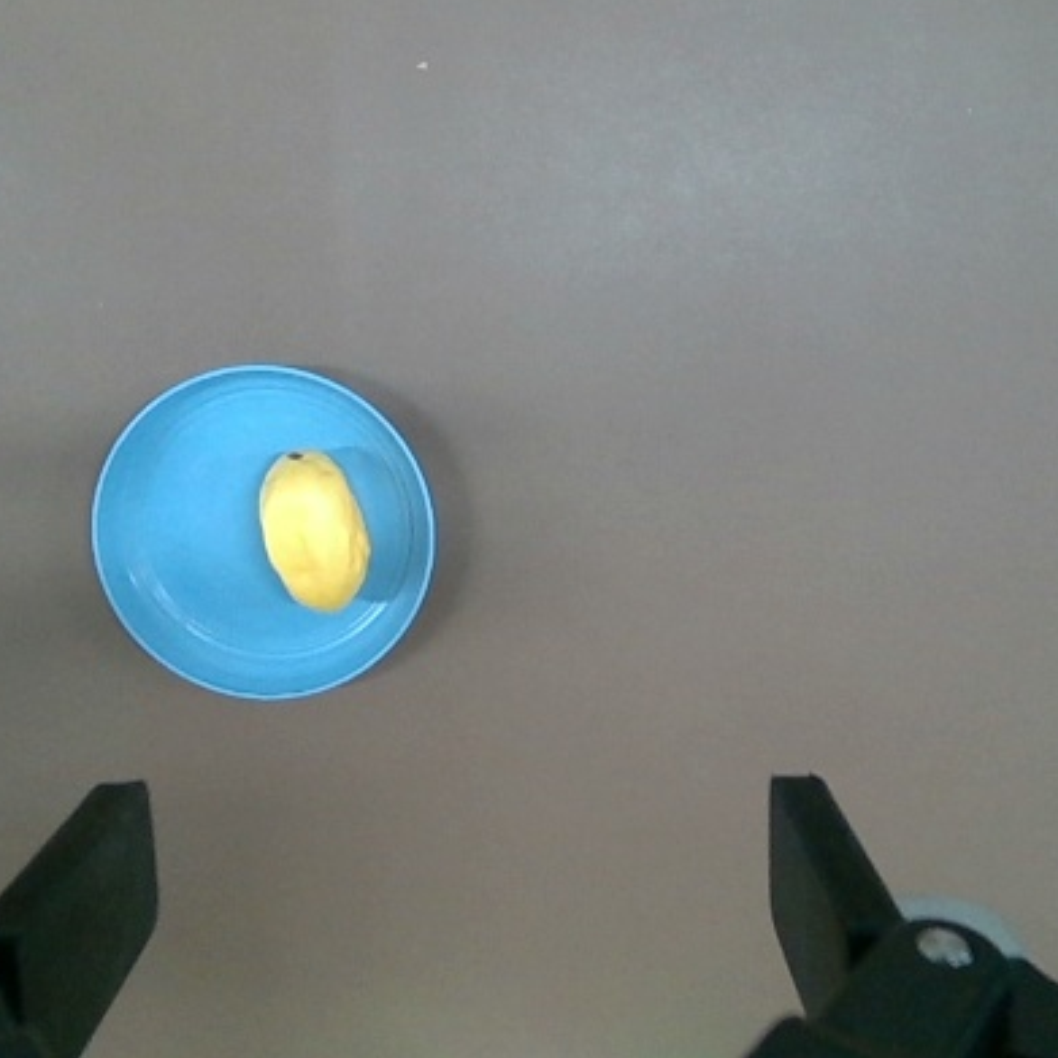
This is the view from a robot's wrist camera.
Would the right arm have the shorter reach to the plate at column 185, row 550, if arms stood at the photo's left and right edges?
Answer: No
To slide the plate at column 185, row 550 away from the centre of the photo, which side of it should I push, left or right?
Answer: Right
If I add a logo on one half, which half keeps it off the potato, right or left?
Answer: Right
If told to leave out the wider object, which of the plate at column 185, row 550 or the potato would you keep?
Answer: The potato
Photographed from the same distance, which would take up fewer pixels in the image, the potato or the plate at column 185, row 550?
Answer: The potato
